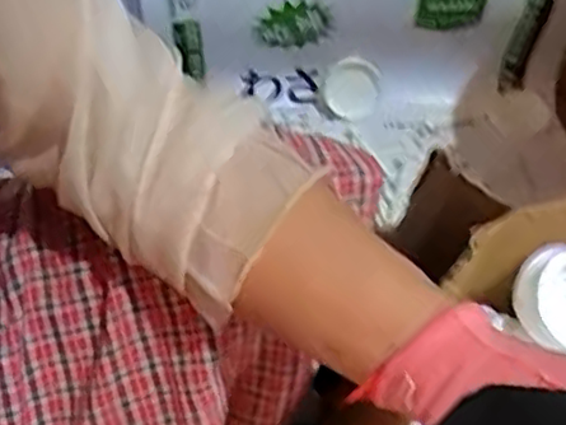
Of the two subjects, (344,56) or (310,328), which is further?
(344,56)

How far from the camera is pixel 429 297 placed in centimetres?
35.3

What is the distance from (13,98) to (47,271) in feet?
0.463

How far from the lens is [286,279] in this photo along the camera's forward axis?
370mm

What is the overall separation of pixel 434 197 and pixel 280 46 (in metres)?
0.500

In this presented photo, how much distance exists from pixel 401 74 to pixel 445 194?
0.506 metres

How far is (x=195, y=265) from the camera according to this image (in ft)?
1.270

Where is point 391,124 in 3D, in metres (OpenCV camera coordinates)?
(0.144, -0.118, 1.061)

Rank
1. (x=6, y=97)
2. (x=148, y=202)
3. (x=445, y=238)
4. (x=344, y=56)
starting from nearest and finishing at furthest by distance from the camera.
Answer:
(x=6, y=97)
(x=148, y=202)
(x=445, y=238)
(x=344, y=56)

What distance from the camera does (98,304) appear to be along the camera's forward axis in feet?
1.498

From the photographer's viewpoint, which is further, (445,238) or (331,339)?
(445,238)

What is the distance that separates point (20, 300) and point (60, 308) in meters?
0.023

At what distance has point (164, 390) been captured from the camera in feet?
1.507

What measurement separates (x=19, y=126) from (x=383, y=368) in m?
0.199

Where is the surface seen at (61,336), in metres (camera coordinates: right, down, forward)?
(-0.130, 0.073, 0.462)

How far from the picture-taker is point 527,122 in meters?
1.100

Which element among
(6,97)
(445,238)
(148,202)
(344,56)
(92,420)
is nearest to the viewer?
(6,97)

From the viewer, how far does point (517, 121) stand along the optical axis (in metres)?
1.099

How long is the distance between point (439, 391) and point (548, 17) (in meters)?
0.731

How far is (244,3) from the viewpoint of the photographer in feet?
3.147

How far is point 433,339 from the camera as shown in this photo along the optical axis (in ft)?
1.134

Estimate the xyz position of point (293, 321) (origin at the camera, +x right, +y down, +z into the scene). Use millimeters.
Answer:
(5, 51, 374)

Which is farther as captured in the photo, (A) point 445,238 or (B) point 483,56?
(B) point 483,56
